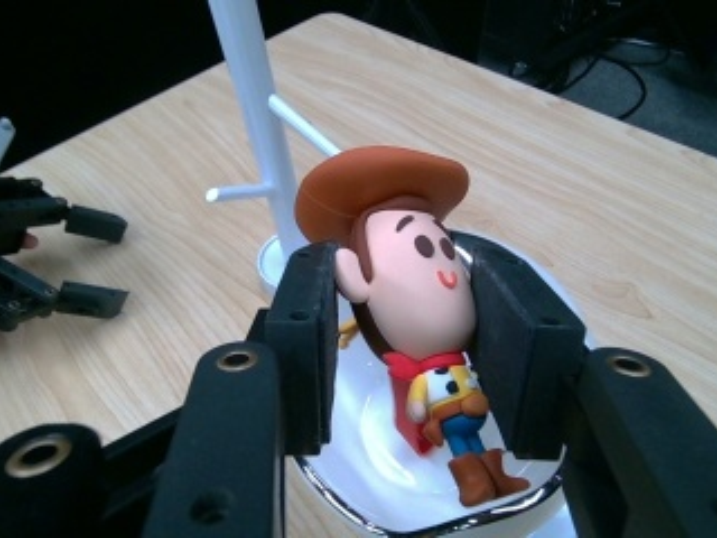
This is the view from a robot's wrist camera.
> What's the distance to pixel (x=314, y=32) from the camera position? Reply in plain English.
Roughly 22 inches.
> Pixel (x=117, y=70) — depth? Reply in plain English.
34 inches or so.
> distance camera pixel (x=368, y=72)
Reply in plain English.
I'd estimate 20 inches.
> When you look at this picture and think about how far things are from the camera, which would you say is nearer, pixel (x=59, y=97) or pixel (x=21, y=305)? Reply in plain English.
Pixel (x=21, y=305), I think.
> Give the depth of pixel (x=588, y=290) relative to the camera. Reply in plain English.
12 inches, roughly.
